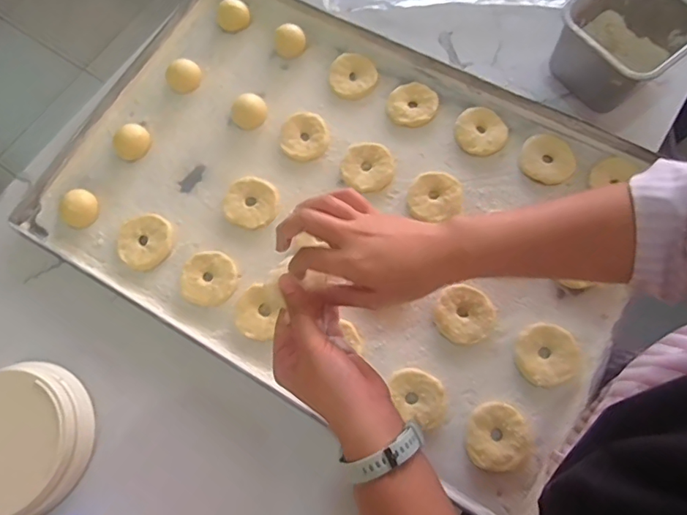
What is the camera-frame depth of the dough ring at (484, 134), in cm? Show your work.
Edges: (454, 131), (508, 131)
Physical span across the line of sight ≈ 6.2 cm
Span in pixels = 508 − 454 = 54 px
Focal length ≈ 480 px
Depth = focal length × physical span / span in pixels = 480 × 6.2 / 54 = 55.1 cm
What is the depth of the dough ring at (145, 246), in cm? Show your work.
Edges: (146, 214), (146, 271)
Physical span across the line of sight ≈ 6.2 cm
Span in pixels = 271 − 214 = 57 px
Depth = focal length × physical span / span in pixels = 480 × 6.2 / 57 = 52.2 cm
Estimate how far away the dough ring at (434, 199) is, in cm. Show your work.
Edges: (406, 196), (463, 196)
Physical span across the line of sight ≈ 6.2 cm
Span in pixels = 463 − 406 = 57 px
Depth = focal length × physical span / span in pixels = 480 × 6.2 / 57 = 52.2 cm
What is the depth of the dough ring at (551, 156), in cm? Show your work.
Edges: (518, 160), (576, 160)
Physical span across the line of sight ≈ 6.4 cm
Span in pixels = 576 − 518 = 58 px
Depth = focal length × physical span / span in pixels = 480 × 6.4 / 58 = 53.0 cm
